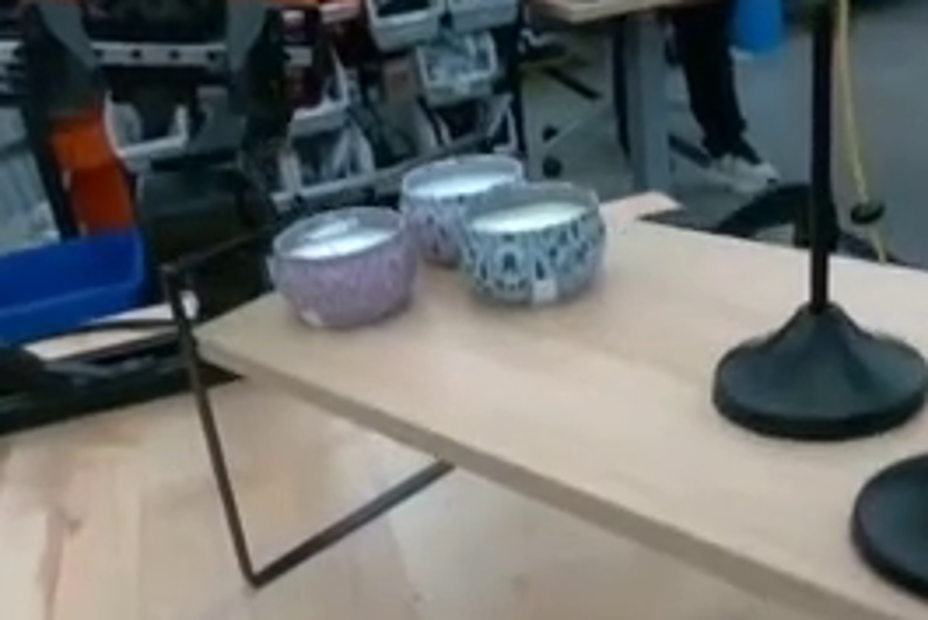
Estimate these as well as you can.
In standard image pixel coordinates, would the check x(the speckled cup at (534,229)) < x(the patterned candle jar at (341,250)) pass?
no
In the camera view, does sliding the patterned candle jar at (341,250) toward the speckled cup at (534,229) mean moving it left or right?
right
